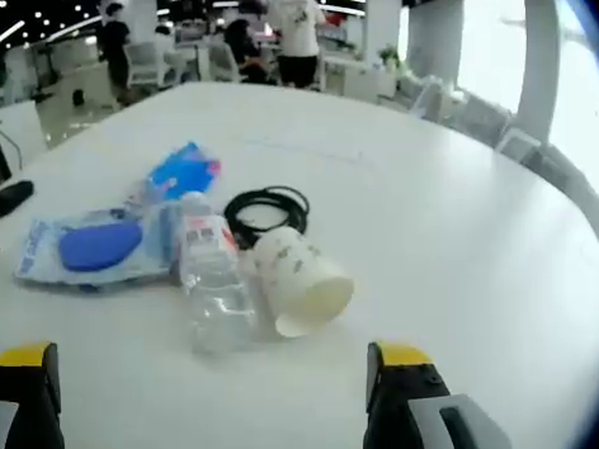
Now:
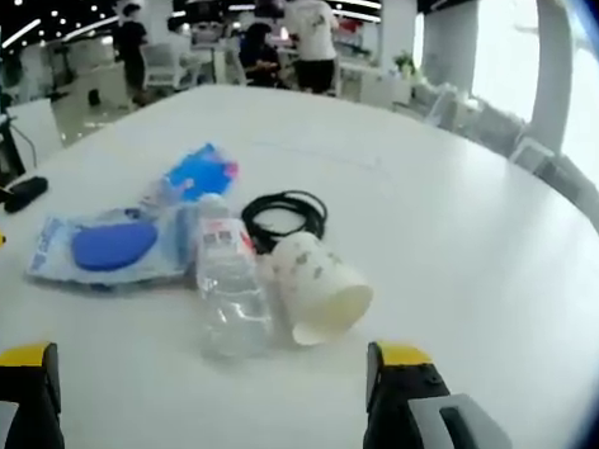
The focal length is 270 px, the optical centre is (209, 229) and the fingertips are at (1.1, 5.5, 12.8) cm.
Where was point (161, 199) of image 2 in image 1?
[145, 199]
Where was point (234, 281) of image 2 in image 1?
[216, 276]
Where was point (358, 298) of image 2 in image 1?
[338, 290]
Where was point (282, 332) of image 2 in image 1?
[265, 325]
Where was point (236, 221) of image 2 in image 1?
[218, 218]
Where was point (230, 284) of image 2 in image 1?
[213, 280]
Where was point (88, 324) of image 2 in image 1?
[78, 324]
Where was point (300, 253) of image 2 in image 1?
[281, 247]
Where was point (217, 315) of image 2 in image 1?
[201, 310]
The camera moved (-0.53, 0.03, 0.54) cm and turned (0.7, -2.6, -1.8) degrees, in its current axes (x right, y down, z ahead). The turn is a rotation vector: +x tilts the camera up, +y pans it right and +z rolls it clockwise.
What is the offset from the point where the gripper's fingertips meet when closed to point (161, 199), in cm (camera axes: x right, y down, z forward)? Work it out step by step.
Match in image 1: (145, 199)
Lens distortion: small
With the camera's turn undone = (145, 199) rotated by (-0.7, 2.6, 1.8) degrees = (159, 201)
Disparity in x = 159 - 161 = -2 px, too small to triangulate
Depth by eye ≈ 36.0 cm
Right of the camera = (x - centre x) * depth / focal length = (161 - 209) * 36.0 / 270 = -6.4 cm
Down from the camera = (y - centre y) * depth / focal length = (199 - 229) * 36.0 / 270 = -4.0 cm
From the fingertips = (right, down, depth) - fingertips = (-6.4, -4.0, 36.0) - (1.1, 5.5, 12.8) = (-7.5, -9.5, 23.2) cm
Would the fingertips close on that exact spot? no
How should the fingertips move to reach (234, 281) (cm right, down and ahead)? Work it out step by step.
Match in image 1: (216, 276)
Lens distortion: small
With the camera's turn undone = (216, 276) rotated by (-0.7, 2.6, 1.8) degrees = (227, 280)
Disparity in x = 227 - 234 = -7 px, too small to triangulate
Depth by eye ≈ 20.2 cm
Right of the camera = (x - centre x) * depth / focal length = (234 - 209) * 20.2 / 270 = 1.9 cm
Down from the camera = (y - centre y) * depth / focal length = (281 - 229) * 20.2 / 270 = 3.9 cm
From the fingertips = (right, down, depth) - fingertips = (1.9, 3.9, 20.2) - (1.1, 5.5, 12.8) = (0.8, -1.6, 7.4) cm
Would the fingertips close on that exact spot? no
